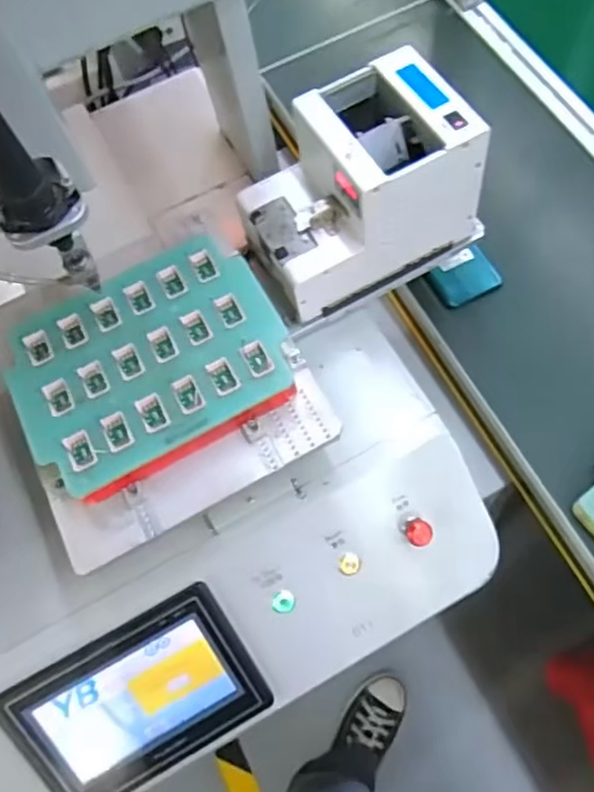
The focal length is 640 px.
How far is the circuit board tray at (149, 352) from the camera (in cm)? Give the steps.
Edges: (21, 429), (273, 304)
True size ≈ 24.4 cm
Size in the image = √((273 − 21)² + (429 − 304)²) = 281 px
Distance from the camera = focal length × true size / size in the image = 640 × 24.4 / 281 = 55.6 cm
